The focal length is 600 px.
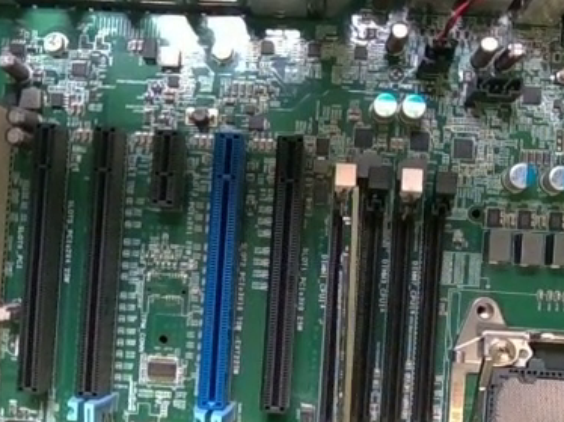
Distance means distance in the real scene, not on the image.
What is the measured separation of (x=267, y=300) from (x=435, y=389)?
63 millimetres

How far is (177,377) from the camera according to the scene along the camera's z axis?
0.199 metres

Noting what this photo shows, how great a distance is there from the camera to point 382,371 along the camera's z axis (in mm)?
194

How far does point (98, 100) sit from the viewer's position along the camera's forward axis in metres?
0.210

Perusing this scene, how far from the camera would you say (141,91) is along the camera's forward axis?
0.210 metres

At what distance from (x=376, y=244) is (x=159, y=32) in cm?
10.5

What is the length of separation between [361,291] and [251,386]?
49 millimetres

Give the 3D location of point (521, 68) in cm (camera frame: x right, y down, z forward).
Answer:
(8.1, -4.8, 20.3)

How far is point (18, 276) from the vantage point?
0.204m

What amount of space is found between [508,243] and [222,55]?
0.115m

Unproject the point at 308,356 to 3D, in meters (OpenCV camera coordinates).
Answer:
(0.009, 0.049, 0.197)

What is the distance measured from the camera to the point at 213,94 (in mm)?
209

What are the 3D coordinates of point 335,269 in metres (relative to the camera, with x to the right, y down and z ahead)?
(0.018, 0.020, 0.199)

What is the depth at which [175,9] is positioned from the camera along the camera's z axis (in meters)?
0.211

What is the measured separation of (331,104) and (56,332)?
12.2cm

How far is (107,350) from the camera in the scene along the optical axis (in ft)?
0.646

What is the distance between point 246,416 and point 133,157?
0.318ft

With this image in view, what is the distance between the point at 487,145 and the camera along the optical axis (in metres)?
0.201
